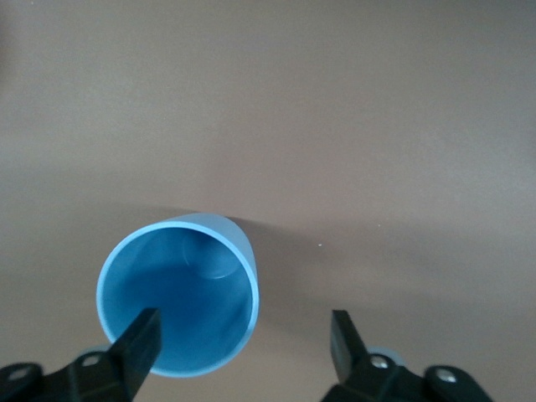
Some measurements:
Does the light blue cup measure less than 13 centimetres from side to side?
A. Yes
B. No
A
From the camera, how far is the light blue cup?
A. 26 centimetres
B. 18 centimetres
A
